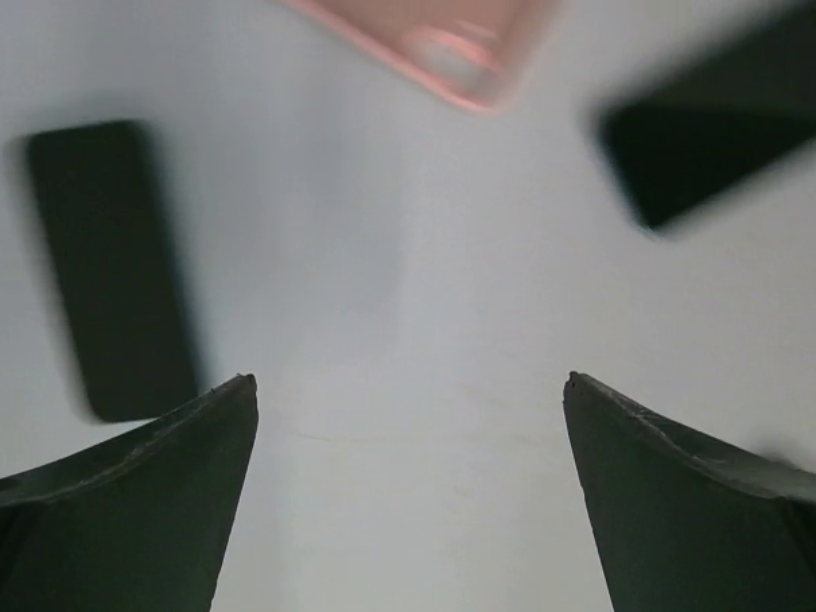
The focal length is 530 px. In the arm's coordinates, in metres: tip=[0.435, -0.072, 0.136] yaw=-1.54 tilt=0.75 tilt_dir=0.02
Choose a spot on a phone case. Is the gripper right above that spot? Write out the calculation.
Phone case: at (463, 47)
Spot straight below the gripper: (411, 331)
Offset right in the image: about 0.026 m
Offset up in the image: about 0.135 m
Image right, in the arm's axes = (cos(yaw), sin(yaw)) = (cos(-1.54), sin(-1.54)) = (0.031, -1.000)
Image up, in the arm's axes = (-sin(yaw), cos(yaw)) = (1.000, 0.031)
Move = offset right * image right + offset up * image up = 0.026 * (0.031, -1.000) + 0.135 * (1.000, 0.031) = (0.136, -0.022) m
Target = tip + move = (0.435, -0.072) + (0.136, -0.022) = (0.571, -0.094) m
Length of the move = sqrt(0.136^2 + (-0.022)^2) = 0.138 m
Lined up (within 0.02 m)? 0.138 >= 0.02, so no
